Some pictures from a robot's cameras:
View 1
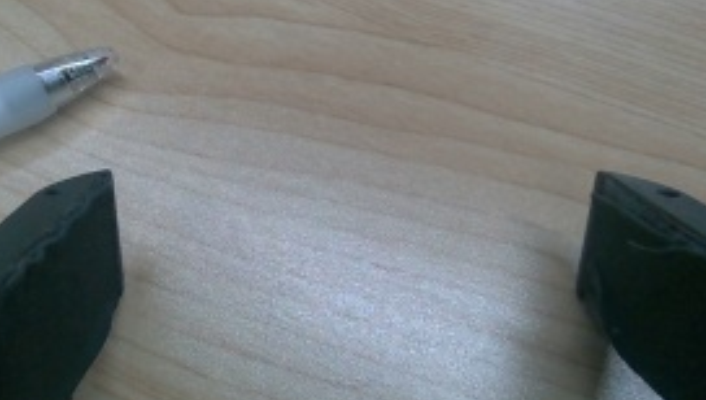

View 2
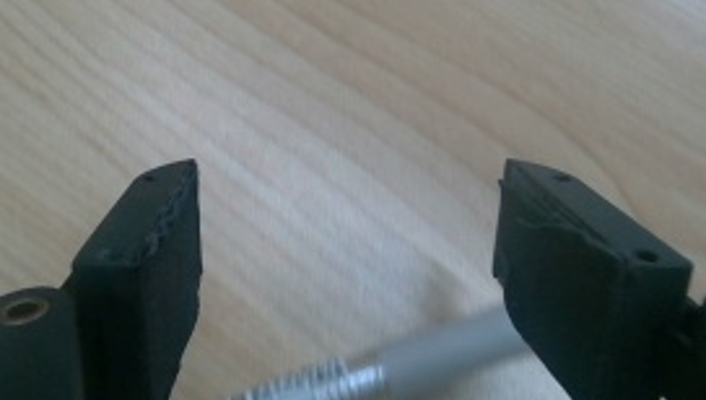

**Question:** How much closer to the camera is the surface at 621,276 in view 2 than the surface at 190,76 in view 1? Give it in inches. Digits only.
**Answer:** 1.9

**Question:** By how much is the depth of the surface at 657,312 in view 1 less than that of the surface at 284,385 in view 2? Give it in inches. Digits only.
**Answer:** 1.4

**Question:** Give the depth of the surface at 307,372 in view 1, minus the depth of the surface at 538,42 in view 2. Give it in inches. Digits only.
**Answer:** -2.4

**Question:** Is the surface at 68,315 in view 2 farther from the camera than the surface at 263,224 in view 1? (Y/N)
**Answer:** N

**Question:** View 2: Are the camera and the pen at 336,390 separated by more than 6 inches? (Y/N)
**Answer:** N

